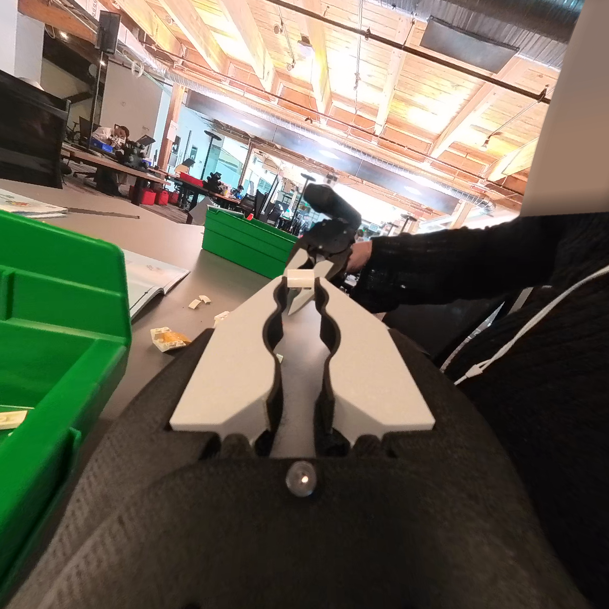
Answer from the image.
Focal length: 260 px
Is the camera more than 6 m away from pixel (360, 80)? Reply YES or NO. NO
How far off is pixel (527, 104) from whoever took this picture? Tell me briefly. I'd say 3.425 m.
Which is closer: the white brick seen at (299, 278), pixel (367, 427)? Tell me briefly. The closer one is pixel (367, 427).
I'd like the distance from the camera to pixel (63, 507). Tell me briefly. It's 0.113 m away.
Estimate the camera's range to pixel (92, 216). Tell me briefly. I'd say 0.523 m.
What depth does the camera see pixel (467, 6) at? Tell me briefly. Estimated at 1.722 m.
